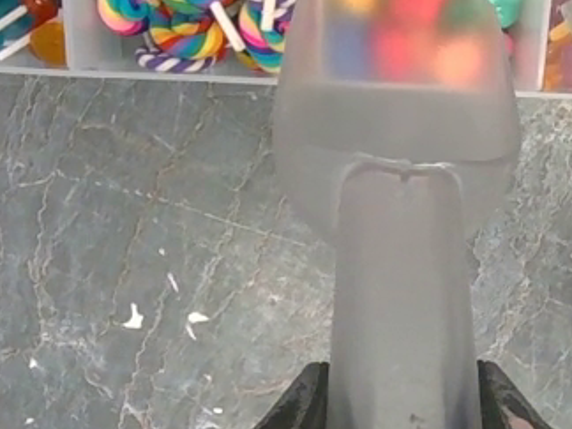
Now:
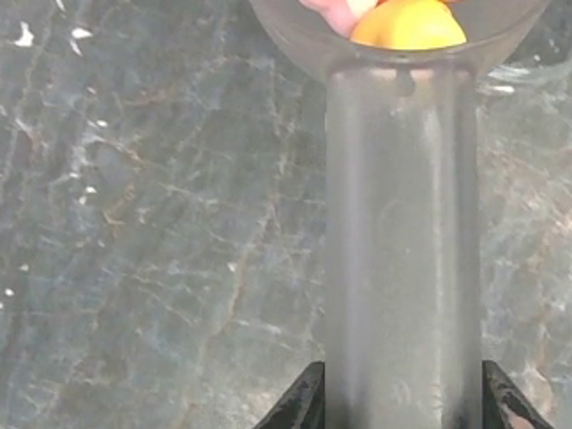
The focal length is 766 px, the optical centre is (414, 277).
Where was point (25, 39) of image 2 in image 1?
[135, 322]
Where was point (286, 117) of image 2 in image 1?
hidden
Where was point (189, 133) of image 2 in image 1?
hidden
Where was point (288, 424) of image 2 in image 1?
on the gripper
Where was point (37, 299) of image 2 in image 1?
out of view
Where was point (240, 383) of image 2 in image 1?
out of view
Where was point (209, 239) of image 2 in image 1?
out of view
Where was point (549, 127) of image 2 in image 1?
out of view
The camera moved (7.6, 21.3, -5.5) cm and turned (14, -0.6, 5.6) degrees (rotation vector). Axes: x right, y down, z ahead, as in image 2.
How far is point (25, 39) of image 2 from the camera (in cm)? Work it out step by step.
Match in image 1: (135, 322)
Lens distortion: small
Corrected for the turn = (135, 322) rotated by (-14, 0.6, -5.6) degrees = (146, 544)
Disparity in y = 544 - 39 = 505 px
Pixels from centre = 544 - 277 = 267 px
Depth = (focal length × move down - pixels from centre × move ahead) / disparity = (766 × 21.3 - 267 × (-5.5)) / 505 = (16315.8 - (-1468.5)) / 505 = 17784.3 / 505 = 35.2 cm
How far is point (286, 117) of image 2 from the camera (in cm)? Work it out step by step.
Match in image 1: hidden, so can't triangulate
Estimated depth ≈ 36.3 cm
